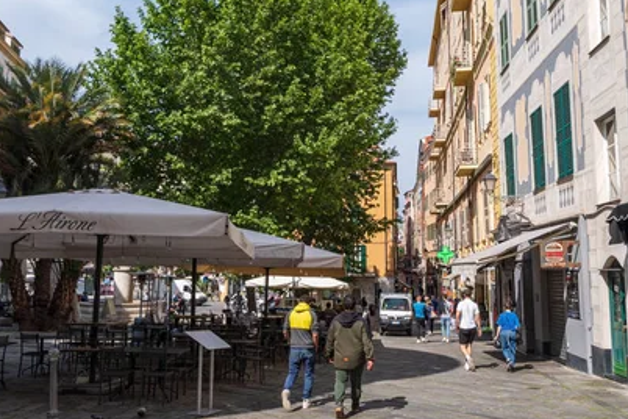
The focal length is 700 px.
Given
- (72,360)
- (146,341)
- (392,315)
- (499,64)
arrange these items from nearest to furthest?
(146,341)
(72,360)
(499,64)
(392,315)

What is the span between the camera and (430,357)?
1839 cm

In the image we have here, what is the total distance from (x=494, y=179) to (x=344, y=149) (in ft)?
16.9

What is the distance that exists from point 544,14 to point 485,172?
9.12 meters

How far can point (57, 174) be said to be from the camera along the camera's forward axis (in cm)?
2338

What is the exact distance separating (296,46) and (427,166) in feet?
122

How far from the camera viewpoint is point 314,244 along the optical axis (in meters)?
28.8

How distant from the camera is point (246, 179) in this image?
21.7m

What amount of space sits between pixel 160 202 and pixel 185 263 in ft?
26.0

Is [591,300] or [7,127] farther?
[7,127]

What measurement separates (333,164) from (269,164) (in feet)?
6.89

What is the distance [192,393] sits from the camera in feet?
35.7

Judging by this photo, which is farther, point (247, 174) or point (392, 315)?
point (392, 315)

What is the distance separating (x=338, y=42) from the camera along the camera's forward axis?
2431 centimetres

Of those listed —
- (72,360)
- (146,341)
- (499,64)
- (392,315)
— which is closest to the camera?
(146,341)

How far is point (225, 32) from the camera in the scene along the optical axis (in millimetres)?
21547

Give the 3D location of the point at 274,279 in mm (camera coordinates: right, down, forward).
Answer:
(-1426, 2482, 24997)

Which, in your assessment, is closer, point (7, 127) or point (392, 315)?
point (7, 127)

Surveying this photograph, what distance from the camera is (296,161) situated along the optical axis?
2196cm

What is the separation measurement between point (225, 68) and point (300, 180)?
4.17 meters

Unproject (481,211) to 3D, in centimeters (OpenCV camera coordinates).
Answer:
(598, 8, 2498)

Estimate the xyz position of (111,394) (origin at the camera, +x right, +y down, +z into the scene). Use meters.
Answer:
(-2.90, 2.65, 10.00)

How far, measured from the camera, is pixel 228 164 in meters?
22.4
